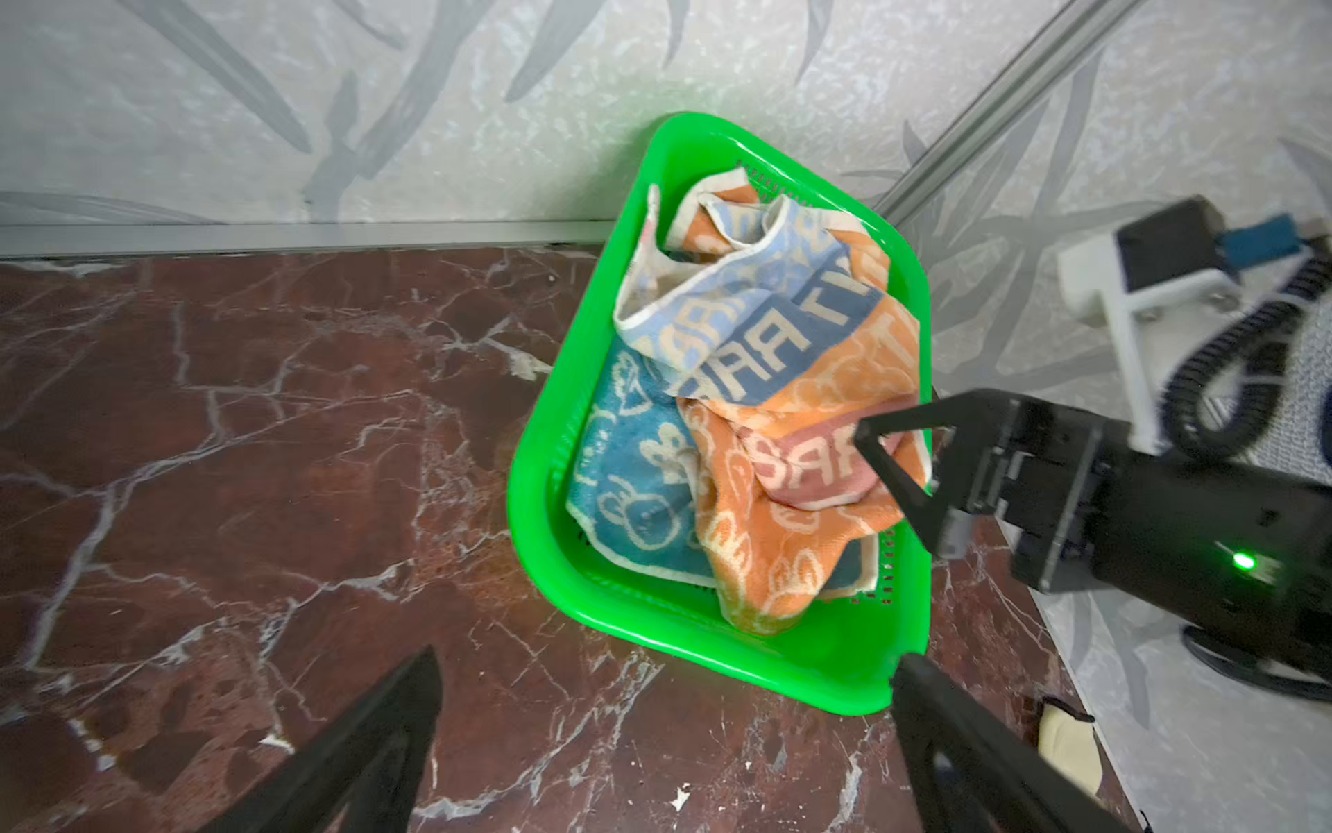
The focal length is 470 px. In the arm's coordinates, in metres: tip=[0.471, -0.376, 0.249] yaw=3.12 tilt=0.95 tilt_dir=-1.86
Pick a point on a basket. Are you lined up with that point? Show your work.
Basket: pixel (687, 629)
Going straight down, the gripper lands at: (525, 663)
Error right in the picture ≈ 0.068 m
Error up in the picture ≈ 0.015 m
Picture right, in the arm's axes = (cos(yaw), sin(yaw)) = (cos(3.12), sin(3.12)) = (-1.000, 0.022)
Picture up, in the arm's axes = (-sin(yaw), cos(yaw)) = (-0.022, -1.000)
Move = error right × picture right + error up × picture up = 0.068 × (-1.000, 0.022) + 0.015 × (-0.022, -1.000) = (-0.068, -0.014) m
Target = tip + move = (0.471, -0.376) + (-0.068, -0.014) = (0.403, -0.390) m
Length of the move = √((-0.068)² + (-0.014)²) = 0.069 m
Lined up (within 0.02 m)? 0.069 ≥ 0.02, so no
